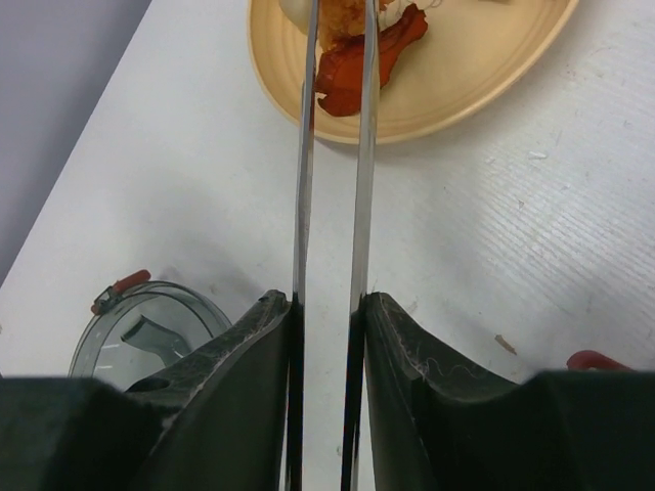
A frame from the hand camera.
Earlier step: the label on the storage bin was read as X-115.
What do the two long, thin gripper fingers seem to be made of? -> They seem to be made of shiny metal.
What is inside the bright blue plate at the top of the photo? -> The plate is pale yellow rather than blue, and it holds reddish-orange and whitish scraps.
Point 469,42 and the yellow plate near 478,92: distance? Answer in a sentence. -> The straight-line distance between point 469,42 and the yellow plate near 478,92 is 32 mm.
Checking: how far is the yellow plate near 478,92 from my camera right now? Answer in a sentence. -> The range from the camera to the yellow plate near 478,92 is 223 mm.
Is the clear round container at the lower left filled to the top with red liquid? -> No, it isn't.
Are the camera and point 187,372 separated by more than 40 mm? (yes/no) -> yes
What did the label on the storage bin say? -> X-115
